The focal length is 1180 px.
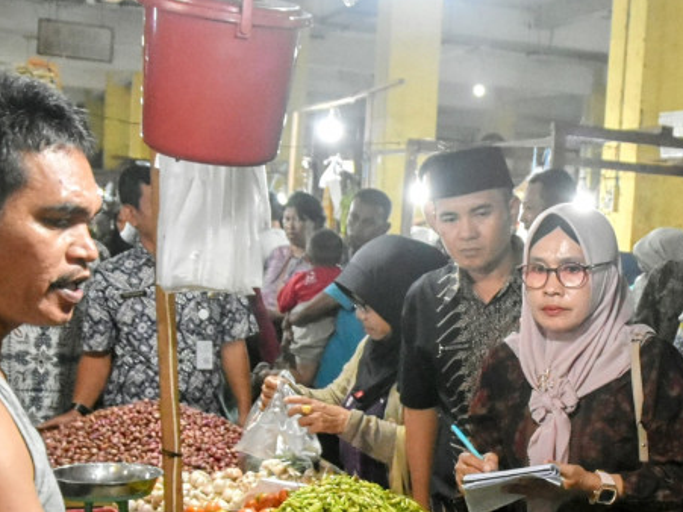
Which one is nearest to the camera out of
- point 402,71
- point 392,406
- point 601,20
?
point 392,406

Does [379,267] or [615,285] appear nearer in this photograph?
[615,285]

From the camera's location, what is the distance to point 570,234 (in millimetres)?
3284

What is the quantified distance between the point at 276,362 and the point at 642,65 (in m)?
3.80

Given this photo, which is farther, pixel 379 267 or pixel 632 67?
pixel 632 67

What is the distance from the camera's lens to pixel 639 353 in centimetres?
313

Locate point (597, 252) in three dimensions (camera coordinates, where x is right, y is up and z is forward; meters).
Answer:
(0.72, 0.01, 3.27)

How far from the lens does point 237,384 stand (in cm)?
564

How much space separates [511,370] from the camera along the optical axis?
342 cm

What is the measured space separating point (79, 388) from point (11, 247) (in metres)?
3.65

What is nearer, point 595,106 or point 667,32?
point 667,32

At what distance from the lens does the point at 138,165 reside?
18.8 feet

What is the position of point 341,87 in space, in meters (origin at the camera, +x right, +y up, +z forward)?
(0.08, 3.80, 27.62)

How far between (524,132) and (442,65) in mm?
4388

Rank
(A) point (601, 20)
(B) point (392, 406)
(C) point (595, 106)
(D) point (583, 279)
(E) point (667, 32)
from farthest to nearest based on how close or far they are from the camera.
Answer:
(C) point (595, 106)
(A) point (601, 20)
(E) point (667, 32)
(B) point (392, 406)
(D) point (583, 279)

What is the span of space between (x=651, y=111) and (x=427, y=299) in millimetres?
4672

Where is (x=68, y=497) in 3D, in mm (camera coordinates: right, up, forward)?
(-657, -599, 3040)

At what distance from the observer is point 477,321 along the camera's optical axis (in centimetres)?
399

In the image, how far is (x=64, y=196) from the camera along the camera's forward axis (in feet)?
6.01

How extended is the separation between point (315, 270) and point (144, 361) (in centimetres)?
238

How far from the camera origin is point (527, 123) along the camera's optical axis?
26.9m

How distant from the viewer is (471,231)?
409cm

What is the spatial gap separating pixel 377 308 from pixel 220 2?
2437 mm
